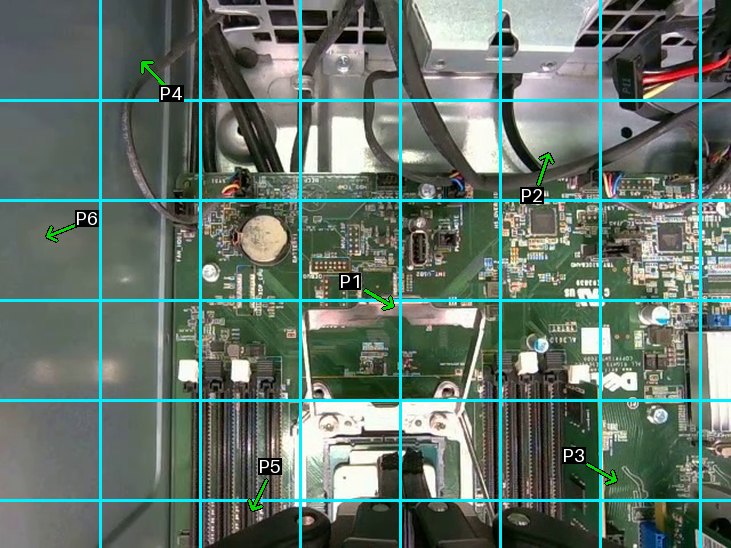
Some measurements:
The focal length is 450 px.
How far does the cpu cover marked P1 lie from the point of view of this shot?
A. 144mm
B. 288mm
A
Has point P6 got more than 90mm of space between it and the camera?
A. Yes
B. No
A
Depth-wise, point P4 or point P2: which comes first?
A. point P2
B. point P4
B
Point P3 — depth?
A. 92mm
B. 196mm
B
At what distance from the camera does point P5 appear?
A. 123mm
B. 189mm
B
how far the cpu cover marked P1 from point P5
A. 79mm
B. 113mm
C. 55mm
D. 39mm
B
